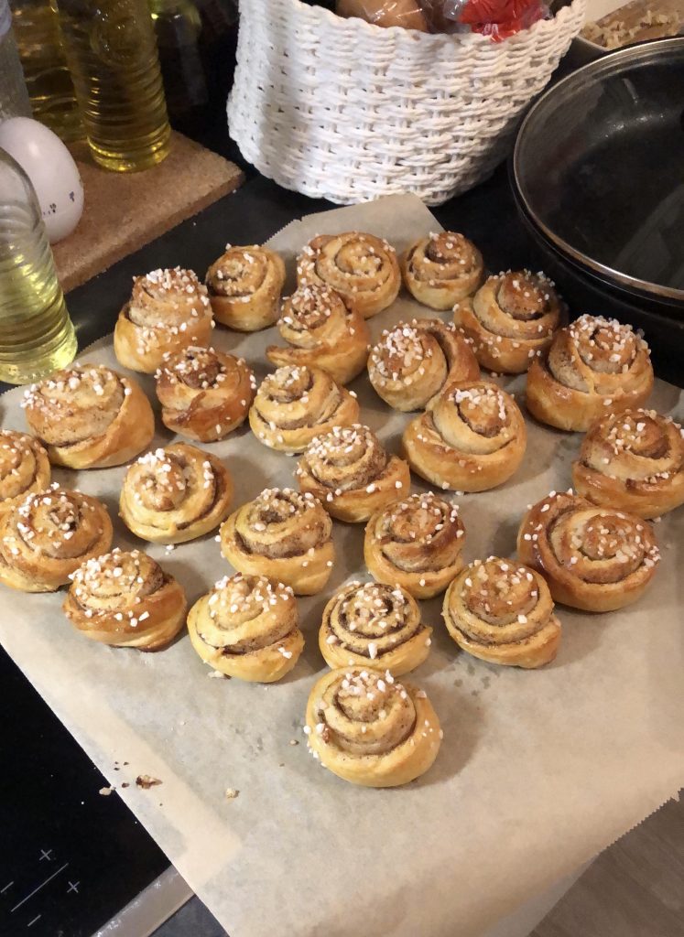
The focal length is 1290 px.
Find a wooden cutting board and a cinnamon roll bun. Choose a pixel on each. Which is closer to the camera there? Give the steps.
Wooden cutting board: at (139, 206), depth ≈ 86.9 cm
Cinnamon roll bun: at (587, 553), depth ≈ 69.1 cm
Depths: 69.1 < 86.9
Closer to the camera: cinnamon roll bun
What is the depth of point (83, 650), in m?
0.684
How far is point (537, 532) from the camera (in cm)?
70.4
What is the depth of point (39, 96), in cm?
88.2
